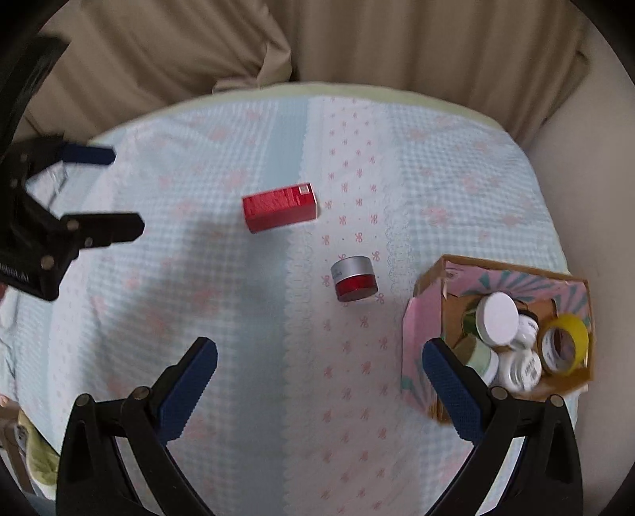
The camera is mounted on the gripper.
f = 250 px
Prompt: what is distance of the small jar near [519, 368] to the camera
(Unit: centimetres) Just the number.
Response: 18.2

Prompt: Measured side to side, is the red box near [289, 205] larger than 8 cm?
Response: No

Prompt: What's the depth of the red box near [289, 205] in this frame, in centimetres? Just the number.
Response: 32.2

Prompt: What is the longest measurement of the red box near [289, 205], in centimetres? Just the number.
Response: 10.0

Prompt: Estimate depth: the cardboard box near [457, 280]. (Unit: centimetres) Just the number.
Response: 26.0

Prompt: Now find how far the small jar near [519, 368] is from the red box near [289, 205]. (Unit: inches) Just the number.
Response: 13.8

